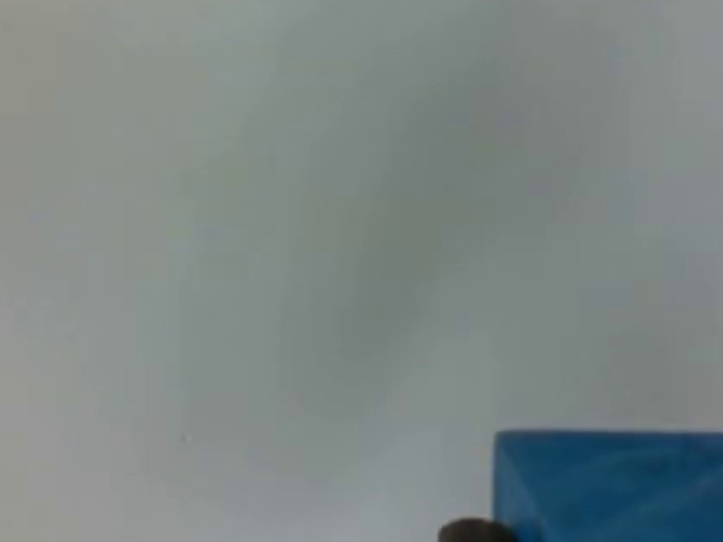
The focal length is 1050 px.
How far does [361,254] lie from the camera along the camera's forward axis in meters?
0.285

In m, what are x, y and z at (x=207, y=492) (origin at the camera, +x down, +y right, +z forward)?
(0.059, -0.041, 0.276)

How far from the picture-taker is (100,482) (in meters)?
0.275

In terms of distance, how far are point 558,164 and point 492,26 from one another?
0.042 meters

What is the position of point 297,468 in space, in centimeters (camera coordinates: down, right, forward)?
(5.3, -1.7, 27.7)

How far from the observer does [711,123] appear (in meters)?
0.293

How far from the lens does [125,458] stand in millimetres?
276

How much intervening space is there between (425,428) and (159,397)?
7.1 centimetres

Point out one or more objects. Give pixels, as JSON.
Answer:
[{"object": "big blue block", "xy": [694, 522]}]

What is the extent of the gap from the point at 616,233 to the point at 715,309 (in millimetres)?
33

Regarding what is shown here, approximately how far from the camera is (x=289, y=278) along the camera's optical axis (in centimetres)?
28.4

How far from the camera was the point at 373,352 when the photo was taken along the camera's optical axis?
0.925 ft

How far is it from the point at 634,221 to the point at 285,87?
0.102m

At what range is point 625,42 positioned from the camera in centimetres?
29.5

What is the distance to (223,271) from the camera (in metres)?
0.283
